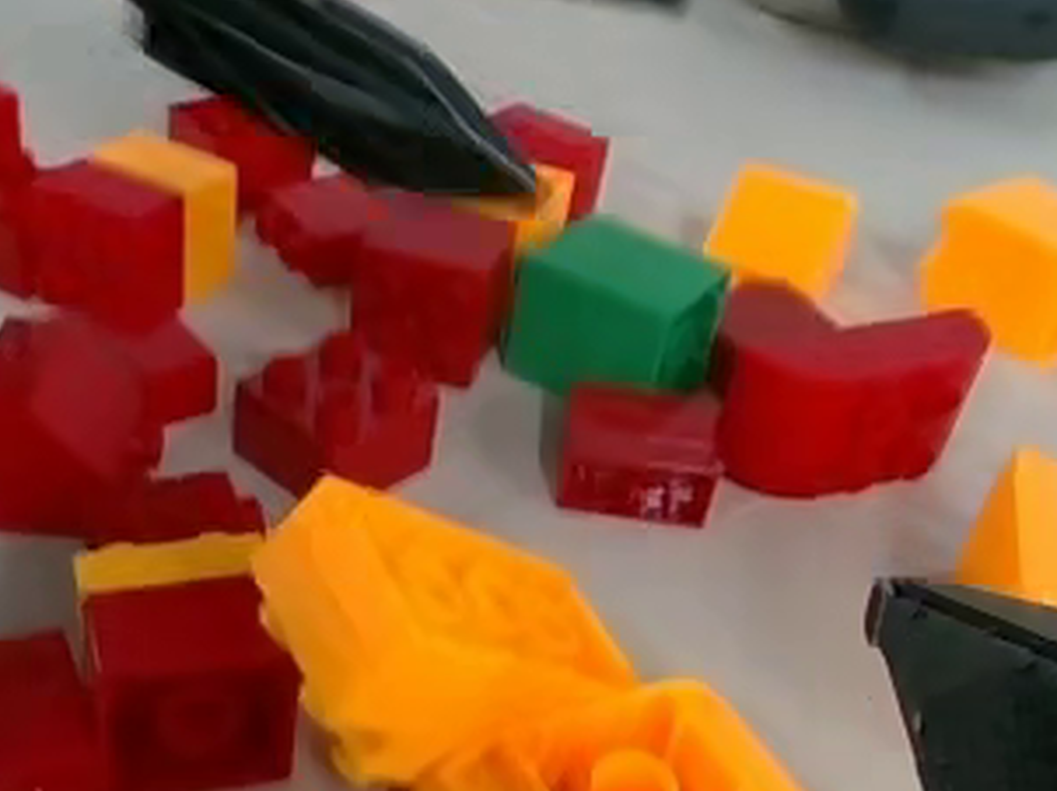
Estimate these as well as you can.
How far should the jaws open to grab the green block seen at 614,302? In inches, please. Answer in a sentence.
A gripper closing on the green block seen at 614,302 needs an opening of about 1.7 inches.

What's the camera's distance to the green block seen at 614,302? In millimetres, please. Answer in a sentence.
From the viewpoint of this photo, the green block seen at 614,302 is 298 millimetres away.

